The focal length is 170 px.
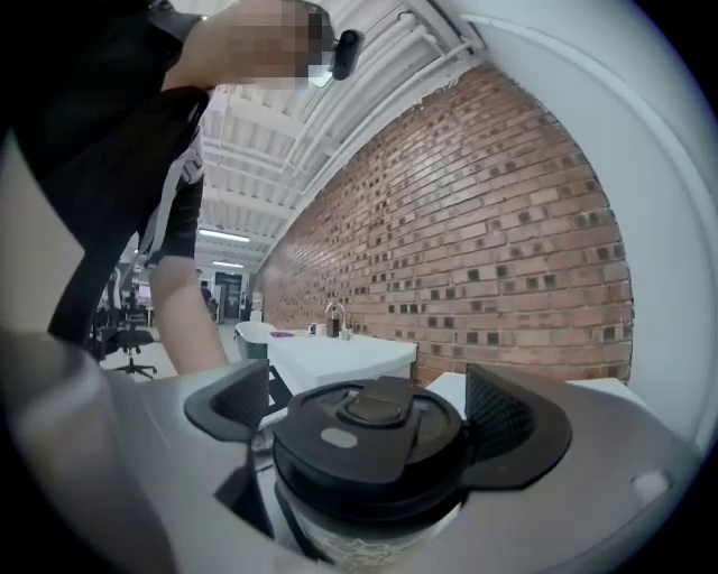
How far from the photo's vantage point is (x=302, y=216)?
2.316m

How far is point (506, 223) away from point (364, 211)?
2.963 ft

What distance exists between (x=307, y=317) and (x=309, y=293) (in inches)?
10.21

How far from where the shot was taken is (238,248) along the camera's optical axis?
402.7cm

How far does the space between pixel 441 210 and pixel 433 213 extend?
0.136 ft

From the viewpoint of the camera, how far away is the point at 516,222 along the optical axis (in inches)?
18.45

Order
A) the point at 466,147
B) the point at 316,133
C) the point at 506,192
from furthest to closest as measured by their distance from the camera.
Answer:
the point at 316,133
the point at 466,147
the point at 506,192

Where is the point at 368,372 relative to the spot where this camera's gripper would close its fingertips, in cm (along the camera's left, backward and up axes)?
(-2.4, -42.8, -25.3)

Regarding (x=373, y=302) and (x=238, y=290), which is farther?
(x=238, y=290)

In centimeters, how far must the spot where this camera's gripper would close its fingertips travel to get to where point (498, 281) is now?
63.6

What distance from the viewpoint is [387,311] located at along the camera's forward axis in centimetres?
90.2

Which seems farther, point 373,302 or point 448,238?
point 373,302

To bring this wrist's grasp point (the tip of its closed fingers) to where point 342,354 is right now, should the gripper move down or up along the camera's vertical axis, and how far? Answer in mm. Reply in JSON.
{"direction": "down", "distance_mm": 255}

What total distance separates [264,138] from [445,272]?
2.380 metres

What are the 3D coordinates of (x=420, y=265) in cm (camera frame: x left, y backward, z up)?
(-26.8, -78.0, 8.1)

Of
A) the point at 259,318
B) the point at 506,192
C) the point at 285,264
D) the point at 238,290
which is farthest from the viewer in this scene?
the point at 238,290

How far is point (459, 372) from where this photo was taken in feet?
1.865

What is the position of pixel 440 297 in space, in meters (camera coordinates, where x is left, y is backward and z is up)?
(-0.326, -0.684, -0.065)

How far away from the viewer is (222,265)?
13.206 ft

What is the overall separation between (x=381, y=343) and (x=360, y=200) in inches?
40.38

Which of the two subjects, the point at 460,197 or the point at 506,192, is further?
the point at 460,197

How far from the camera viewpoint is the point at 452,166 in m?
0.673

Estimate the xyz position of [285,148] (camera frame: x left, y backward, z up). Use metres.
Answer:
(0.962, -1.670, 1.654)

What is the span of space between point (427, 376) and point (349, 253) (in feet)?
3.064

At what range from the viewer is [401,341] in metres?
0.807

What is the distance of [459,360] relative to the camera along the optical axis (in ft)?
1.906

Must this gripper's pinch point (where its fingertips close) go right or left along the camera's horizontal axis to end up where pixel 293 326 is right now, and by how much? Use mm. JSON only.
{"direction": "left", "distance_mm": 884}
